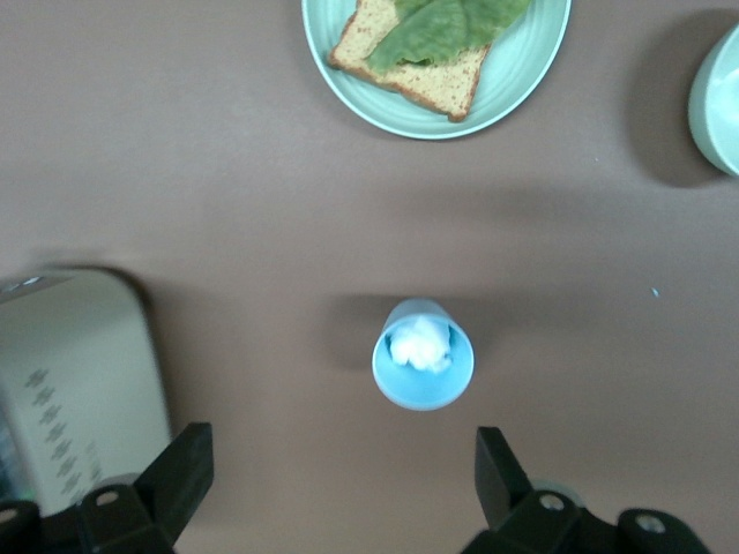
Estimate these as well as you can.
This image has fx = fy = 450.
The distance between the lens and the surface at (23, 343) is 28.7 cm.
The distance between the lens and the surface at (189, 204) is 39.8 cm.
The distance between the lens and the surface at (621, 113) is 36.6 cm.
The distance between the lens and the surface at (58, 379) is 30.3 cm.
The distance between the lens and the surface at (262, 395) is 44.2 cm.
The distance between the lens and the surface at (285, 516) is 47.7 cm.
